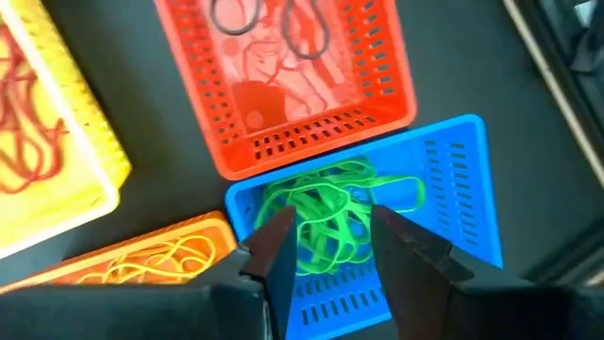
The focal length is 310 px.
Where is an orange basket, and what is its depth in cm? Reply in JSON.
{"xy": [286, 105], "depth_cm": 21.5}
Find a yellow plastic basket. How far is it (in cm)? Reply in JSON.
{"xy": [63, 201], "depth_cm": 20.3}
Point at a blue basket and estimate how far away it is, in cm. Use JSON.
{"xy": [437, 152], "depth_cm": 21.7}
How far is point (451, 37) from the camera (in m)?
0.224
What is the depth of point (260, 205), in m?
0.214
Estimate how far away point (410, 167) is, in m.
0.235
